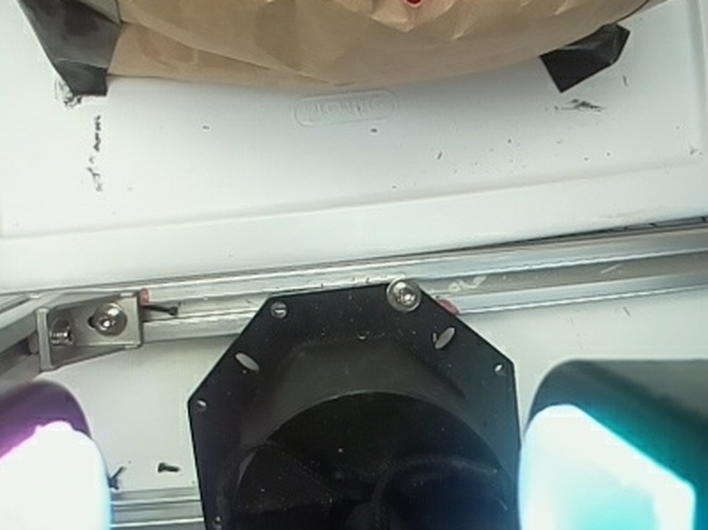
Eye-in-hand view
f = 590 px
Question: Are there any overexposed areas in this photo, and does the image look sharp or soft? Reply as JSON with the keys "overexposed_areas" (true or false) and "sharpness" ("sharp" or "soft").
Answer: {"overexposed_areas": true, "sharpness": "soft"}

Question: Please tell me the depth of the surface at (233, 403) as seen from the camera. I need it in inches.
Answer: I'd estimate 11.5 in.

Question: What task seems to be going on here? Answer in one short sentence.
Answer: It isn't clear, but the gripper seems to be held near a brown, paper-like item on a white surface, perhaps to handle it.

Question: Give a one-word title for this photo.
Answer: Workspace

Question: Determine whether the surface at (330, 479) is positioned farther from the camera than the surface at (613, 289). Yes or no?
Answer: No.

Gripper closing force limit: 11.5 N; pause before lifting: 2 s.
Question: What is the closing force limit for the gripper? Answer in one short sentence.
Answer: The gripper's closing force limit is 11.5 N.

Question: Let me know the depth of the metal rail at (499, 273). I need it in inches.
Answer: 11.8 in from the camera.

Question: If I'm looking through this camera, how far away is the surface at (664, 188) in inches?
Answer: 12.0 in from the camera.

